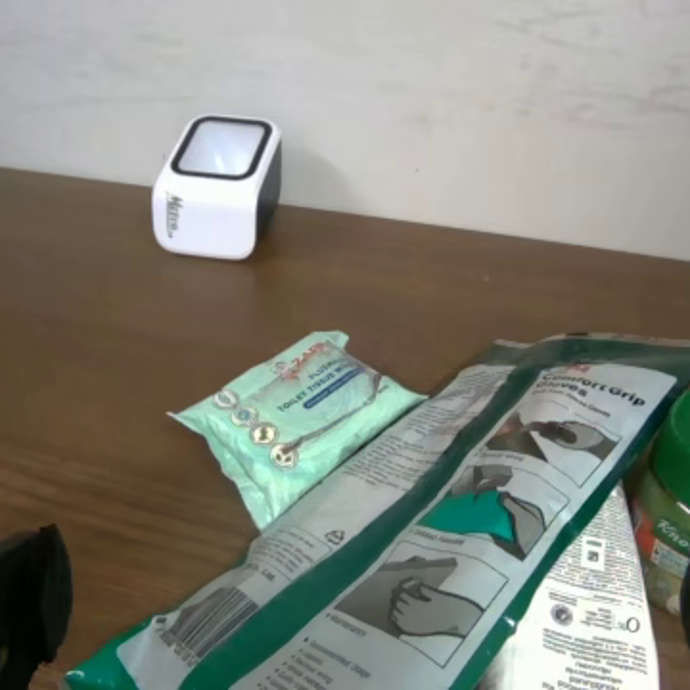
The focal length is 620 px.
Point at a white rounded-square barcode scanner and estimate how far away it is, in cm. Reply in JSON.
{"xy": [219, 181], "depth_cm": 52.3}
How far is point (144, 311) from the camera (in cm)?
46.8
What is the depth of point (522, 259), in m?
0.579
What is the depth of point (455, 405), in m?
0.345
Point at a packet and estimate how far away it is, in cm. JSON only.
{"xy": [309, 405], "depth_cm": 33.4}
